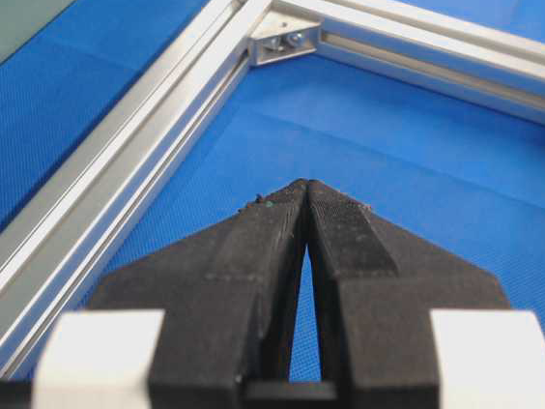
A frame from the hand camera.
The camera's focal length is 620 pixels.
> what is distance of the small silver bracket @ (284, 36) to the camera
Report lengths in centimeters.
34.0cm
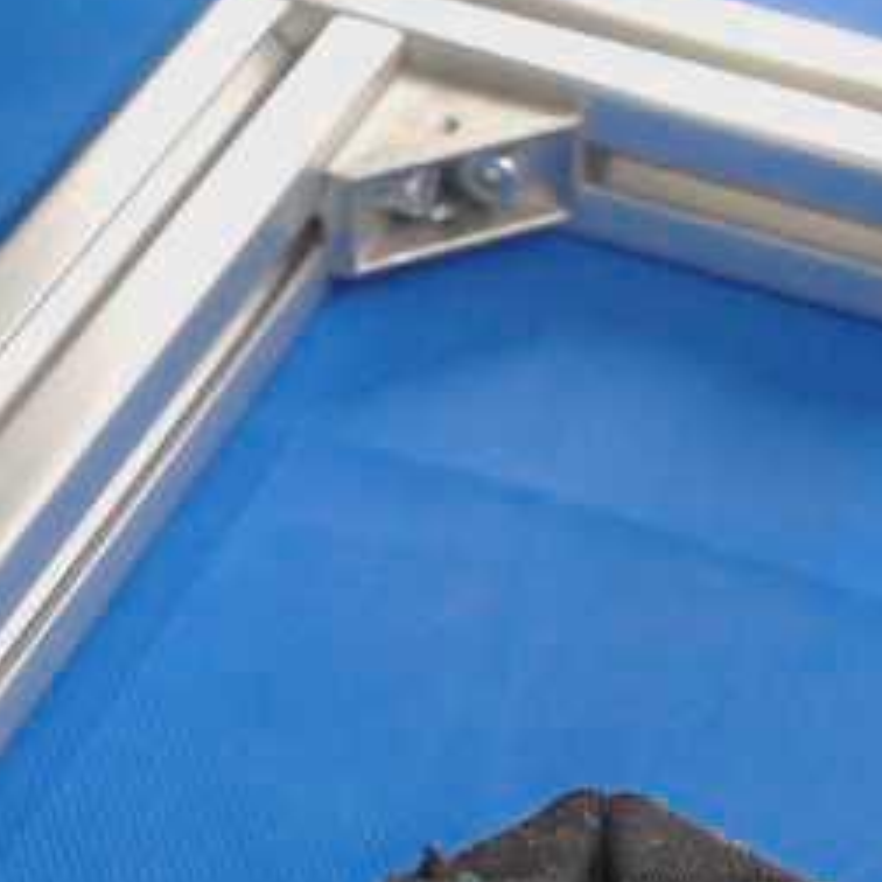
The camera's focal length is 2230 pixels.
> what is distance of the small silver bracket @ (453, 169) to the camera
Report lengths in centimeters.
34.4cm
